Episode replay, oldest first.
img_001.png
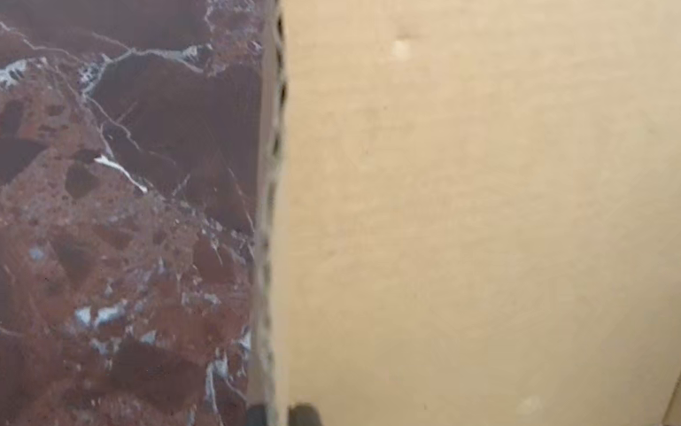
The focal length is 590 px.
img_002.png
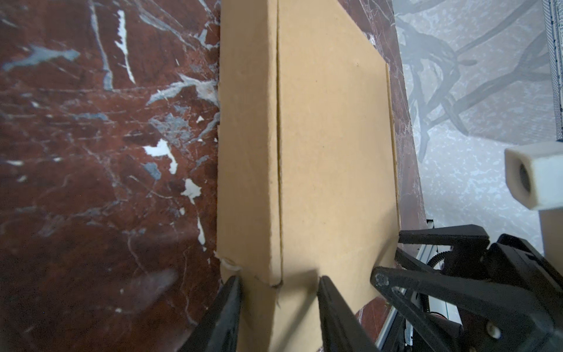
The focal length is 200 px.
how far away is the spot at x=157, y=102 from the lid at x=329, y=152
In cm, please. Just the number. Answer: 9.3
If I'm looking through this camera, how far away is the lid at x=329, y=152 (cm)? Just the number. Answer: 11.0
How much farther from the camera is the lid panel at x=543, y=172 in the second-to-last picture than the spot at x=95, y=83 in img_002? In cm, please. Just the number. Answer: 3.4
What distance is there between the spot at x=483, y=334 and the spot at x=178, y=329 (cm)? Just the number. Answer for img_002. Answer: 17.1
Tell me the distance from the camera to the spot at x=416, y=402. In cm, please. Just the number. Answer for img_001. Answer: 14.6
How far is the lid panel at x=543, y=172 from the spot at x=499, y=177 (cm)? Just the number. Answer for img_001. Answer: 1.0
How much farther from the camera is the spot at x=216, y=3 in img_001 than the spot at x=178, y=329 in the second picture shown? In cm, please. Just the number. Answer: 25.1
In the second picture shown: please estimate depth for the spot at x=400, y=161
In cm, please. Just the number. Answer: 37.5
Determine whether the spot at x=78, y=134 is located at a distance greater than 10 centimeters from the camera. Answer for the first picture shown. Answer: Yes.
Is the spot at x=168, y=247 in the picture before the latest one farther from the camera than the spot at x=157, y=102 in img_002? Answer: Yes.
